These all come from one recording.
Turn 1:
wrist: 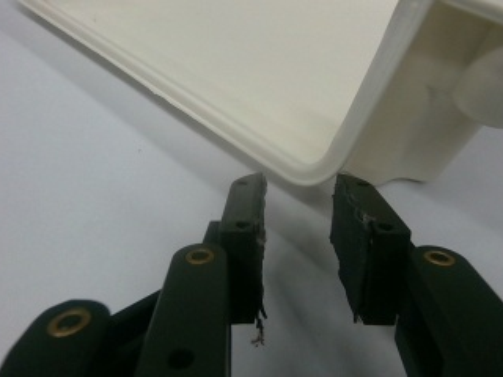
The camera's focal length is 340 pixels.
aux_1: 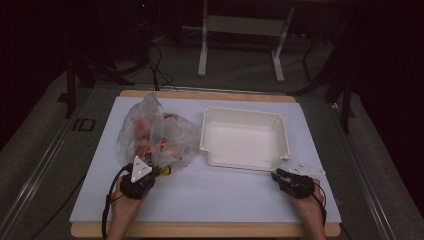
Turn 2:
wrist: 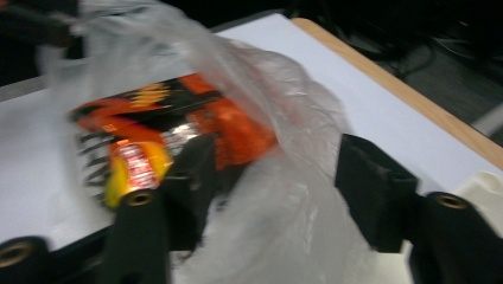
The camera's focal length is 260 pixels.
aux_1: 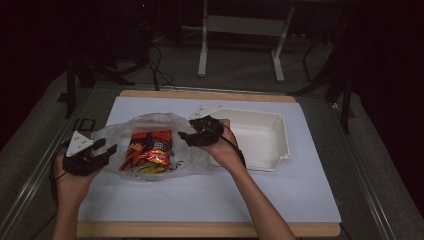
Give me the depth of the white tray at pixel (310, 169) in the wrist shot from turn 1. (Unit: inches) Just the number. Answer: 3.5
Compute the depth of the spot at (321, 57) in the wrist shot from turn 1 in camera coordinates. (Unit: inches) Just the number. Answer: 7.1
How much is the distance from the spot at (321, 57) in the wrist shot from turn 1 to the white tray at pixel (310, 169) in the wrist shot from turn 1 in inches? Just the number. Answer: 4.6
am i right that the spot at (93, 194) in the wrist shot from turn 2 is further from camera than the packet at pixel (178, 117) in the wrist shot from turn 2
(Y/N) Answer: Y.
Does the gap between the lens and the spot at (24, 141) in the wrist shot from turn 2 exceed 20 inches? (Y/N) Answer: N.
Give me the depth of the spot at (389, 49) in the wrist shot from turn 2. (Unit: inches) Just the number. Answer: 55.5
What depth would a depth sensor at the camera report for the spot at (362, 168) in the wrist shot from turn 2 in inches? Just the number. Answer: 3.2
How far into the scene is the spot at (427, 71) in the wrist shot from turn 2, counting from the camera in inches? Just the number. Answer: 54.4
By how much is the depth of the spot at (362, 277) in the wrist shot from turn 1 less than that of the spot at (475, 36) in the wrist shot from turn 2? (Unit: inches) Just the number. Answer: 54.1
